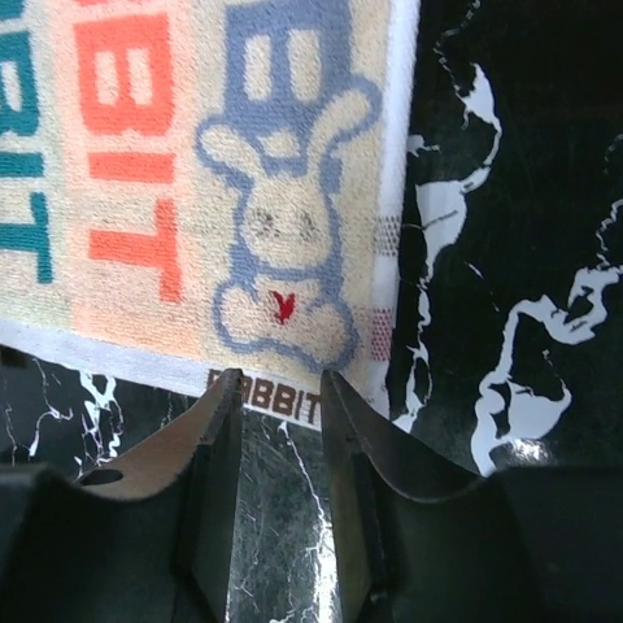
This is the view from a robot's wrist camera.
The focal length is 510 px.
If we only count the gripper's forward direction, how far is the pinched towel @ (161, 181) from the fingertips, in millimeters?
61 millimeters

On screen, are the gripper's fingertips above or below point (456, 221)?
below

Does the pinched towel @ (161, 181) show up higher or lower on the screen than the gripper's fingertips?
higher

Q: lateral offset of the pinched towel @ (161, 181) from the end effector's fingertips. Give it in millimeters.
39 millimeters to the left

